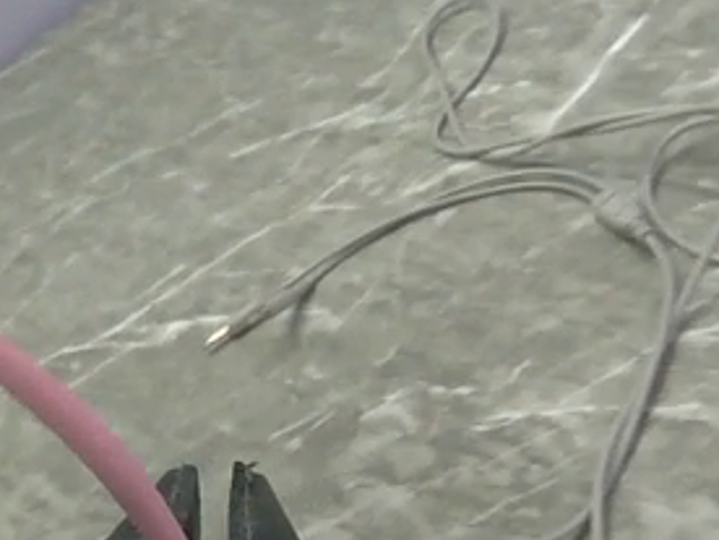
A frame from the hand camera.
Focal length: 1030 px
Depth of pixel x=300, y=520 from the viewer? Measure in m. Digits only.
0.12

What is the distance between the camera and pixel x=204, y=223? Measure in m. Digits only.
0.56

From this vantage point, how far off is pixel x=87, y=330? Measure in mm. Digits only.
527

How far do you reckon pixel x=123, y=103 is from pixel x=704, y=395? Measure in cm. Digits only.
45

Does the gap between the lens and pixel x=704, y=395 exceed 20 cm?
Yes.

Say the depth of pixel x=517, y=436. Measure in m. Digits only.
0.39

